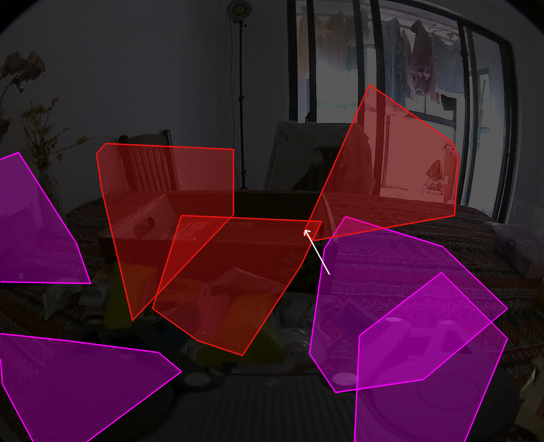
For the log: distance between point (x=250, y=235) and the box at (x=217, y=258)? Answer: Approximately 0.19 m.
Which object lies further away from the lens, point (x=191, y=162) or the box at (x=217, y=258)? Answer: I think point (x=191, y=162).
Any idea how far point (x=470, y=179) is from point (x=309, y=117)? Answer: About 1.65 m.
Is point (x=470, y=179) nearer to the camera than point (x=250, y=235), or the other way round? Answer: Point (x=250, y=235) is closer.
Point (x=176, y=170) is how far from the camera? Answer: 1.27 m or so.
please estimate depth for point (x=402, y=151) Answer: It's roughly 3.09 m from the lens.
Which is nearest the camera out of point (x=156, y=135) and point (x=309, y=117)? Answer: The closer one is point (x=156, y=135).
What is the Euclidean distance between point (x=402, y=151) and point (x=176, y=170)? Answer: approx 3.13 m
